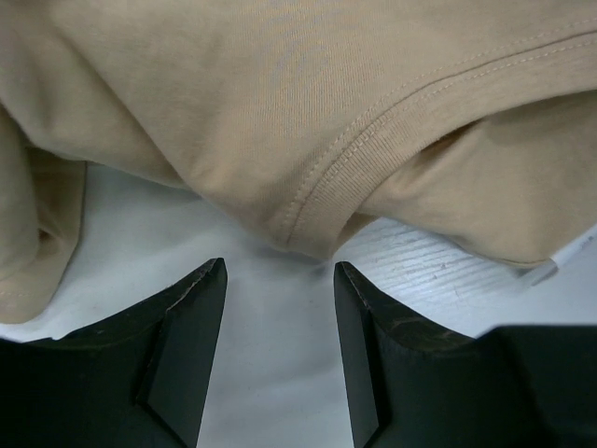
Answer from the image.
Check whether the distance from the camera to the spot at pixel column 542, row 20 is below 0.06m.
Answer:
No
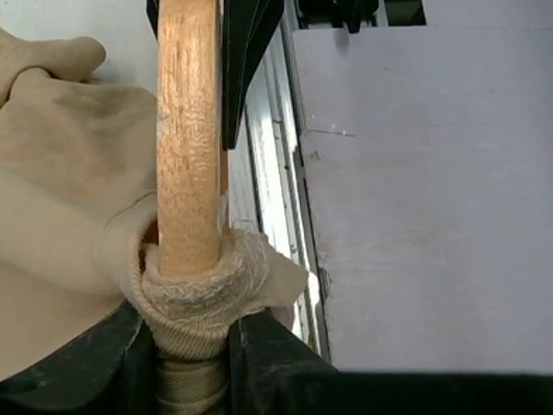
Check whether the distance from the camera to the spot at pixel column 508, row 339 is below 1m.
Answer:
Yes
